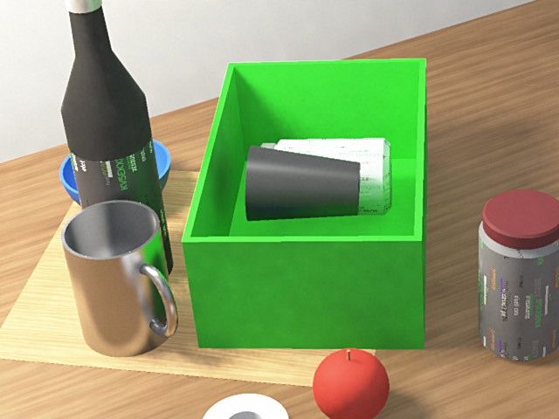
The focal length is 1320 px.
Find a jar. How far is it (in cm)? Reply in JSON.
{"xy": [519, 275], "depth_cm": 106.4}
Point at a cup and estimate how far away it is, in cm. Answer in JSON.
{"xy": [300, 185], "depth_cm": 120.5}
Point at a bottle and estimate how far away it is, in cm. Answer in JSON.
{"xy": [108, 122], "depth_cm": 113.7}
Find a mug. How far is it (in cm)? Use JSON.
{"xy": [120, 285], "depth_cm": 112.4}
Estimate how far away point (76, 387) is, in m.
1.15
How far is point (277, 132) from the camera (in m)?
1.38
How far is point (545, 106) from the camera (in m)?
1.45
